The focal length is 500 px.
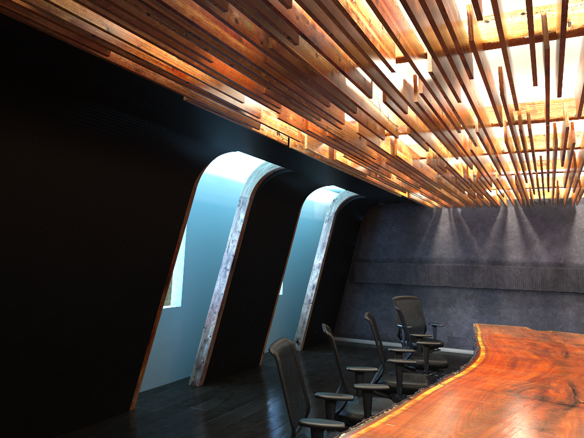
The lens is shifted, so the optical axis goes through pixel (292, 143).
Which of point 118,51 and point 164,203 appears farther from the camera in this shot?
point 164,203

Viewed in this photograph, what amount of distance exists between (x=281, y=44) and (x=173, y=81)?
93cm

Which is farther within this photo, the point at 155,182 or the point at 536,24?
the point at 155,182

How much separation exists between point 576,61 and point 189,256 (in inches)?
233

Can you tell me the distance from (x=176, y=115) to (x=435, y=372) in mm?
4739

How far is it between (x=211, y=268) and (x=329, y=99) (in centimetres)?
563

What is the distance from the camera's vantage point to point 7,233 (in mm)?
4172

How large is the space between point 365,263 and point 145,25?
978 cm

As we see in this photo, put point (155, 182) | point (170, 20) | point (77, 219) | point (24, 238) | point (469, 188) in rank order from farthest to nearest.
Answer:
point (469, 188), point (155, 182), point (77, 219), point (24, 238), point (170, 20)

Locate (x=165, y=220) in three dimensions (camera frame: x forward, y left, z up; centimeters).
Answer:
(582, 147, -89)

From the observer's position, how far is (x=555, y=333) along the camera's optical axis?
737 centimetres

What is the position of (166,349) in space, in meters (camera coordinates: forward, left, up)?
(7.23, 1.82, -2.97)

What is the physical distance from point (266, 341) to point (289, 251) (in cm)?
157

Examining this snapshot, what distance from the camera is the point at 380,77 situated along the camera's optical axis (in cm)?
322

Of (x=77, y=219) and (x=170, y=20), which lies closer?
(x=170, y=20)

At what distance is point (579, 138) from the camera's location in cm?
558

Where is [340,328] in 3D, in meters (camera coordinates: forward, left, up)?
(11.35, -1.09, -4.18)

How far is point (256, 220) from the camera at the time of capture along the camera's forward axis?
24.9 feet

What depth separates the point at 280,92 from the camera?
3464 mm

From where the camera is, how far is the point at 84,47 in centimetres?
275

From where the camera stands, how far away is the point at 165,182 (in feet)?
18.7

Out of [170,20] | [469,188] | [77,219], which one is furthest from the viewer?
[469,188]

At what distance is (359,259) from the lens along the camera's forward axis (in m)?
11.5
